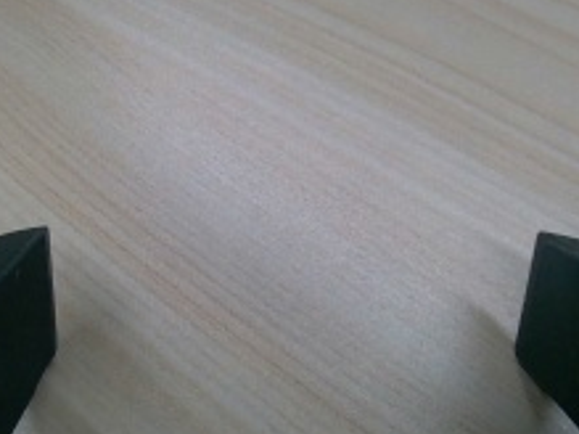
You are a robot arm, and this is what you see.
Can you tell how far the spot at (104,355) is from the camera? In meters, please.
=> 0.101 meters
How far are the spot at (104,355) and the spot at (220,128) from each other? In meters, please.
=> 0.054 meters
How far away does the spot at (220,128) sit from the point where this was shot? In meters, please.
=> 0.126 meters
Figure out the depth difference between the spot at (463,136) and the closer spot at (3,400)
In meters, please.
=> 0.061 meters
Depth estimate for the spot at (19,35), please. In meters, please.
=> 0.134 meters
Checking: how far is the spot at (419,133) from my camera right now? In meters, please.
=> 0.130 meters
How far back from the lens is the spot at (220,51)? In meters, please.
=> 0.137 meters
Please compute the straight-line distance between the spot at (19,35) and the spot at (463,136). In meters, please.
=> 0.107 meters
